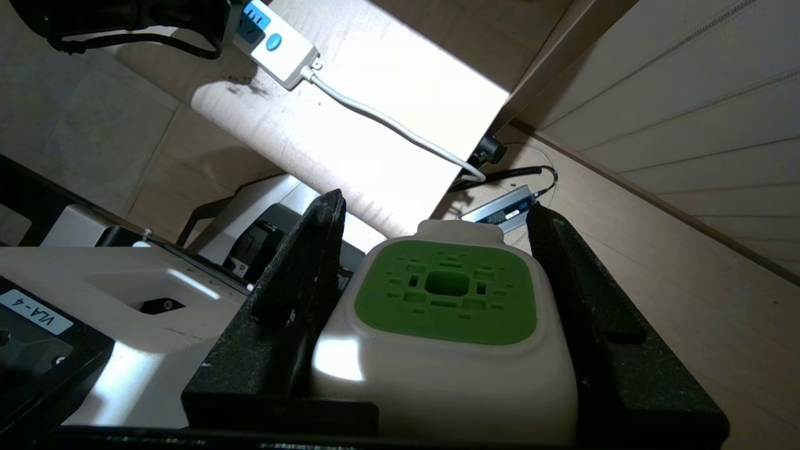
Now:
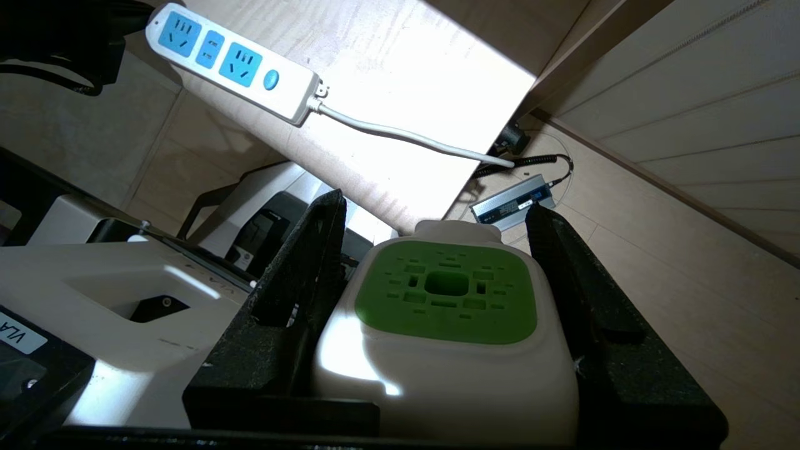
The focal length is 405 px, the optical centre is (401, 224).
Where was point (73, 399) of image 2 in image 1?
[95, 375]
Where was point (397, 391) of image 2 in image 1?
moved
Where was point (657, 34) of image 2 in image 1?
[626, 53]
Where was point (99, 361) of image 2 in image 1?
[117, 342]
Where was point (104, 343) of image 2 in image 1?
[120, 329]
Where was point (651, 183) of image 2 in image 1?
[633, 192]
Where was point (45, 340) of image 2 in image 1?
[71, 323]
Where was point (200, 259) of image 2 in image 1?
[200, 264]
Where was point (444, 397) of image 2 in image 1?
on the gripper
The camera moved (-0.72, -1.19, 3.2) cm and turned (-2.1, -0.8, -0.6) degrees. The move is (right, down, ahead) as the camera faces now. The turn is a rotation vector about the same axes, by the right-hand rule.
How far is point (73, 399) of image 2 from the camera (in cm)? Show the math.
Match in image 1: (95, 375)
Lens distortion: small
Corrected for the turn = (95, 375) rotated by (2.1, 0.8, 0.6) degrees = (106, 354)
Parallax in y = 354 - 399 = -45 px
Pixels from centre = 354 - 224 = 130 px
Depth = (focal length · move down - pixels from centre · move ahead) / parallax = (405 · (-1.19) - 130 · 3.2) / (-45) = (-481.95 - 416) / (-45) = -897.95 / (-45) = 20.0 cm
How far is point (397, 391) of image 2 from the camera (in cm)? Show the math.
Match in image 1: it moved, so can't triangulate
Estimated depth ≈ 7.3 cm
